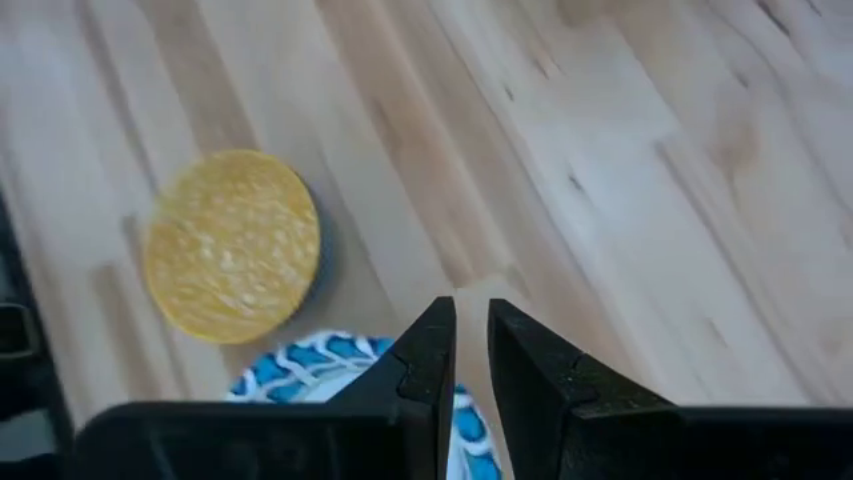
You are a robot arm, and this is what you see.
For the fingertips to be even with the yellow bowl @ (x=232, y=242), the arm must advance 18.3 centimetres.
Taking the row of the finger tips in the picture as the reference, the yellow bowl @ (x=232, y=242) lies above it.
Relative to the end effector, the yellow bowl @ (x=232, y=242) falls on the left.
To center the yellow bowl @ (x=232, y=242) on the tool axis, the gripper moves 14.8 centimetres to the left and 4.9 centimetres down.
